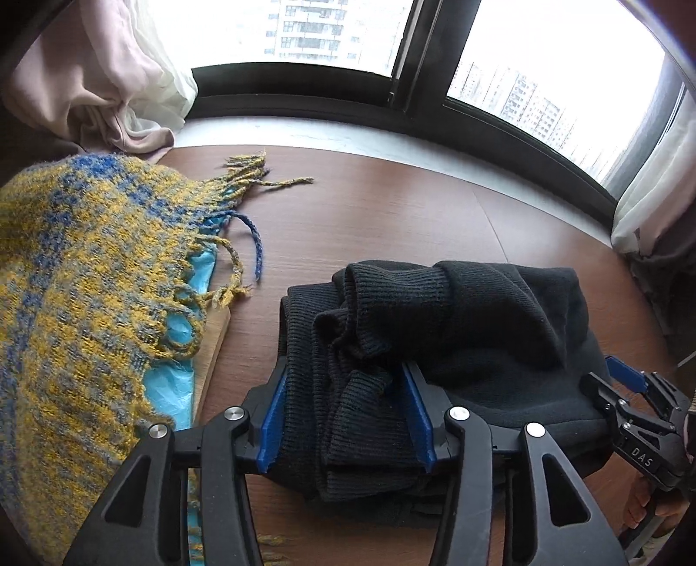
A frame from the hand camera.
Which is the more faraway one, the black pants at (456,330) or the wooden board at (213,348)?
The wooden board
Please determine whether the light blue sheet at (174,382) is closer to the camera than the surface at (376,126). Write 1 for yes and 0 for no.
1
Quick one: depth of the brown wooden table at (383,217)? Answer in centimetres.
26.8 cm
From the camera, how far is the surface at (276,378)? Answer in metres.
0.097 m
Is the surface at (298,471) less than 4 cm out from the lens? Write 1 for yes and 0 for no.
0
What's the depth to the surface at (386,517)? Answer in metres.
0.107 m
